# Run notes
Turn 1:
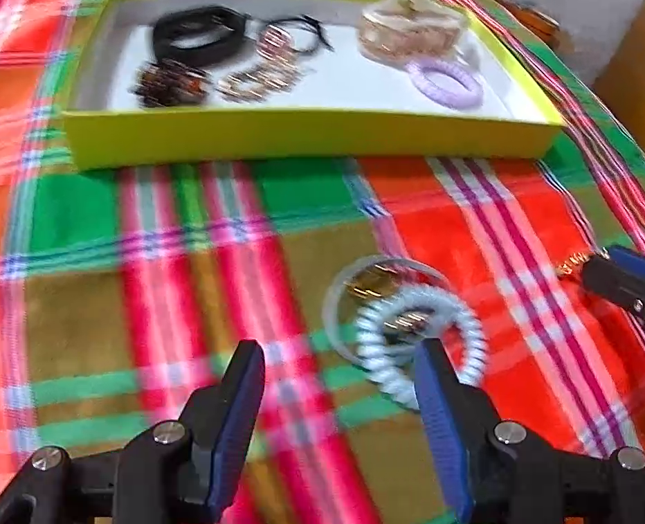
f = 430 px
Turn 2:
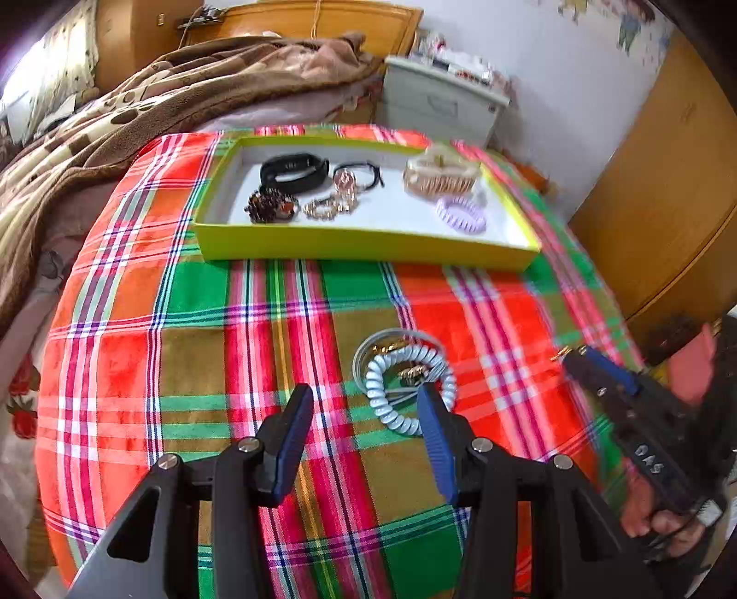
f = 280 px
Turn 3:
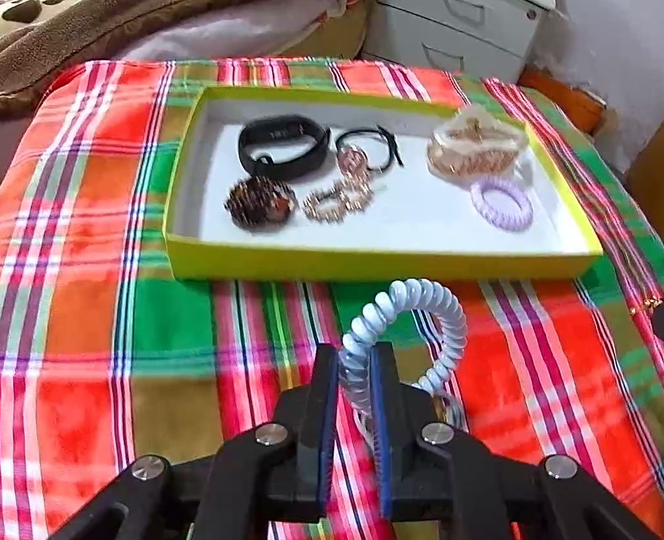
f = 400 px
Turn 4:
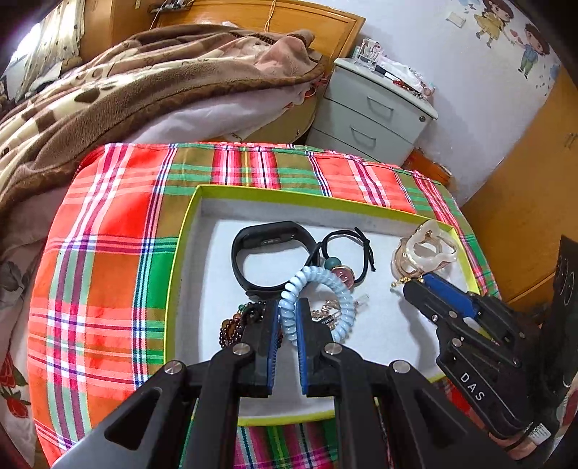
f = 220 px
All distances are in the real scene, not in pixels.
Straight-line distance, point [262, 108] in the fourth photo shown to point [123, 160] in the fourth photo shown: 36.9 centimeters.
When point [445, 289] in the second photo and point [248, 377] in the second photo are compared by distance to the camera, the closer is point [248, 377] in the second photo.
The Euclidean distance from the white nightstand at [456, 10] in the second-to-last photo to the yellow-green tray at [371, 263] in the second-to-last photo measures 82.2 centimeters.
